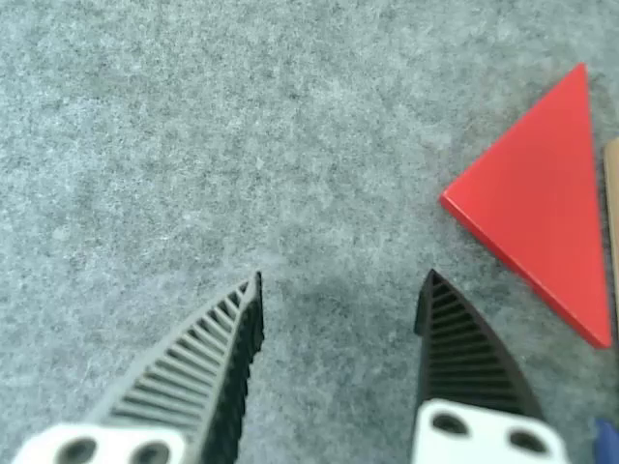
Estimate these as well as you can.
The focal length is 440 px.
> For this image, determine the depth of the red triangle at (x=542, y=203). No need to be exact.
approx. 6 inches
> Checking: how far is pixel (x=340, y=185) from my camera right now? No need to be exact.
approx. 6 inches
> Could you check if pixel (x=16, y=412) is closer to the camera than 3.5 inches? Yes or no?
no
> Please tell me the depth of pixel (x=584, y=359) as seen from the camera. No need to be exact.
approx. 6 inches
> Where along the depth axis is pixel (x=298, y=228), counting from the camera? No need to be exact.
approx. 6 inches
